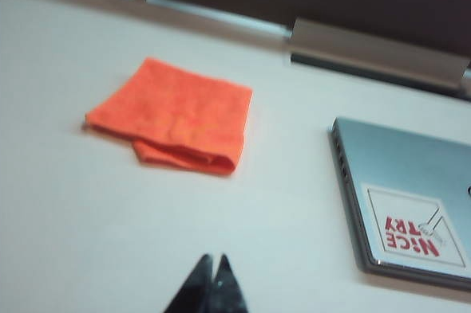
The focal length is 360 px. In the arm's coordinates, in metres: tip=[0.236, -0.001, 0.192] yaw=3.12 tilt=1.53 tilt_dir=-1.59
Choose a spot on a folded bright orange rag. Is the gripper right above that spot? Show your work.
Folded bright orange rag: pixel (172, 116)
Where the gripper would land: below the picture
Offset right in the picture: about -0.057 m
Offset up in the picture: about 0.303 m
Picture right, in the arm's axes = (cos(yaw), sin(yaw)) = (cos(3.12), sin(3.12)) = (-1.000, 0.022)
Picture up, in the arm's axes = (-sin(yaw), cos(yaw)) = (-0.022, -1.000)
Move = offset right * picture right + offset up * picture up = -0.057 * (-1.000, 0.022) + 0.303 * (-0.022, -1.000) = (0.050, -0.304) m
Goal = tip + move = (0.236, -0.001) + (0.050, -0.304) = (0.286, -0.305) m
Distance to move = sqrt(0.050^2 + (-0.304)^2) = 0.308 m
Lined up (within 0.02 m)? 0.308 >= 0.02, so no
